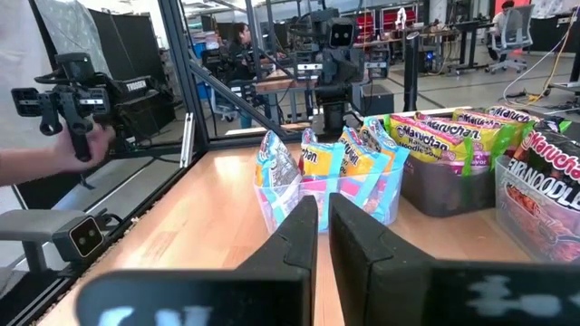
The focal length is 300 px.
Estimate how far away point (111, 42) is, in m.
3.047
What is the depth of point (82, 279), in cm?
37.8
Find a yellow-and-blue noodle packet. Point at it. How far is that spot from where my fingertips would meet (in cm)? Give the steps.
Where the fingertips would meet: pixel (318, 212), depth ≈ 10.9 cm
Yellow-and-blue noodle packet: pixel (321, 158), depth ≈ 37.2 cm
Ahead = object depth − fingertip depth = 37.2 − 10.9 = 26.3 cm
Right of the fingertips ≈ 2.9 cm
Down from the fingertips ≈ -2.4 cm
Distance = √(ahead² + right² + down²) = √(26.3² + 2.9² + (-2.4)²) = 26.6 cm
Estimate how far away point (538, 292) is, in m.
0.034
